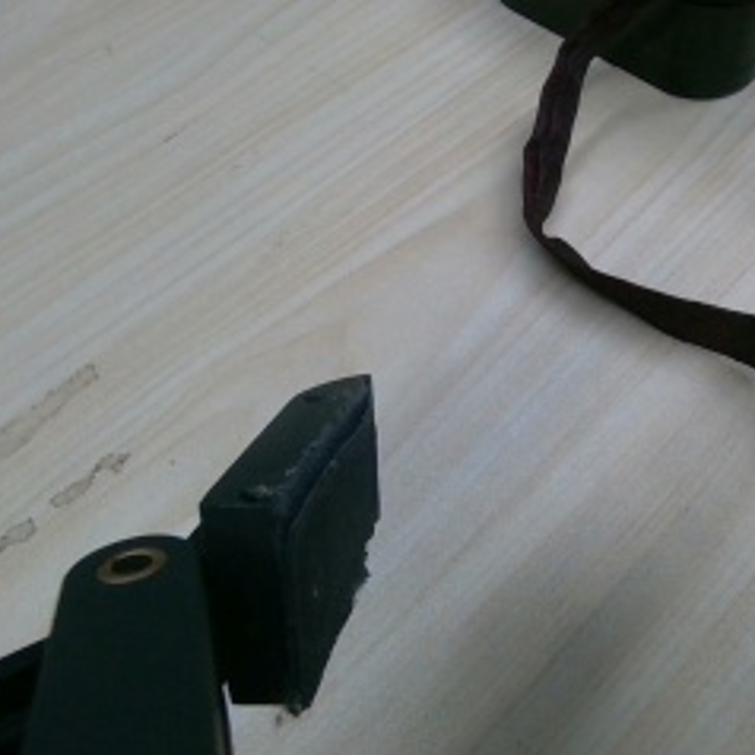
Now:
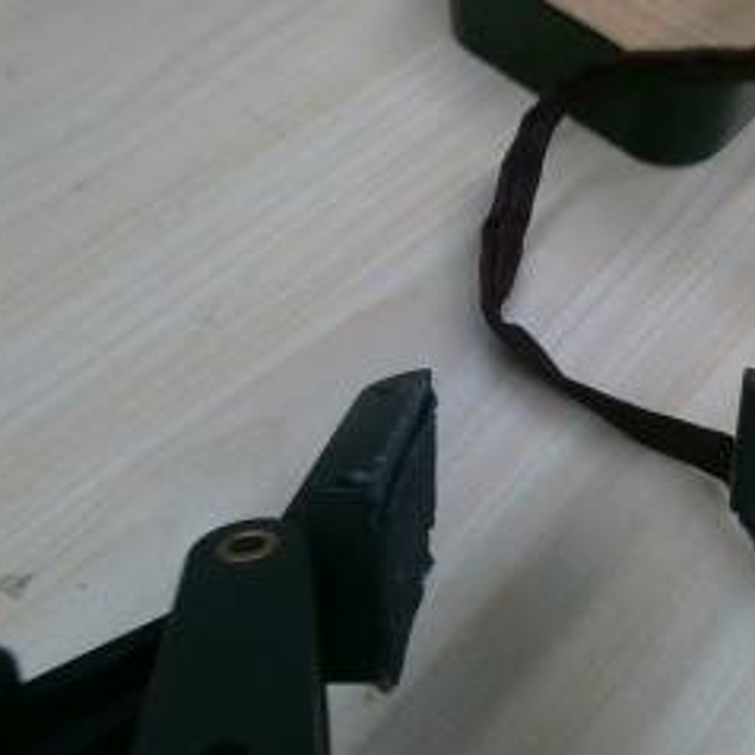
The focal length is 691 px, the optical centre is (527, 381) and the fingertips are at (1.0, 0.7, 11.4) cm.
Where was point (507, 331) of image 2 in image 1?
[549, 243]
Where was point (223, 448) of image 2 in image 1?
[292, 349]
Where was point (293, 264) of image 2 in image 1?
[354, 195]
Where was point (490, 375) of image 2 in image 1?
[533, 282]
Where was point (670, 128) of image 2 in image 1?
[700, 62]
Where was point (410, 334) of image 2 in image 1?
[460, 250]
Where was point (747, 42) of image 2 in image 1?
out of view
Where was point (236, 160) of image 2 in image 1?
[303, 110]
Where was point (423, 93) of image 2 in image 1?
[470, 47]
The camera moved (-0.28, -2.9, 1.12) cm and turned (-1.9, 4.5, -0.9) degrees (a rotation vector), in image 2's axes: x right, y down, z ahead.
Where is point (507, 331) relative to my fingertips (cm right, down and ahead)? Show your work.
In image 1: (549, 243)
Lens distortion: small
Without the rotation = (549, 243) rotated by (1.9, -4.5, 0.9) degrees = (497, 219)
Shift in y = 219 − 331 = -112 px
Pixels from centre = 219 − 381 = -162 px
Depth = (focal length × move down − pixels from centre × move ahead) / shift = (691 × (-2.9) − (-162) × 1.12) / (-112) = (-2003.9 − (-181.44)) / (-112) = -1822.46 / (-112) = 16.3 cm
Right of the camera = (x − centre x) × depth / focal length = (507 − 527) × 16.3 / 691 = -0.5 cm
Down from the camera = (y − centre y) × depth / focal length = (331 − 381) × 16.3 / 691 = -1.2 cm
Offset = (right, down, depth) − fingertips = (-0.5, -1.2, 16.3) − (1.0, 0.7, 11.4) = (-1.5, -1.9, 4.9) cm
Between the fingers? no
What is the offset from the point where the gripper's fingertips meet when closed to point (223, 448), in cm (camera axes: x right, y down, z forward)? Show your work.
In image 1: (292, 349)
Lens distortion: small
Without the rotation = (292, 349) rotated by (1.9, -4.5, 0.9) degrees = (230, 320)
Shift in y = 320 − 448 = -128 px
Pixels from centre = 320 − 381 = -61 px
Depth = (focal length × move down − pixels from centre × move ahead) / shift = (691 × (-2.9) − (-61) × 1.12) / (-128) = (-2003.9 − (-68.32)) / (-128) = -1935.58 / (-128) = 15.1 cm
Right of the camera = (x − centre x) × depth / focal length = (223 − 527) × 15.1 / 691 = -6.6 cm
Down from the camera = (y − centre y) × depth / focal length = (448 − 381) × 15.1 / 691 = 1.5 cm
Offset = (right, down, depth) − fingertips = (-6.6, 1.5, 15.1) − (1.0, 0.7, 11.4) = (-7.6, 0.8, 3.7) cm
Between the fingers? no
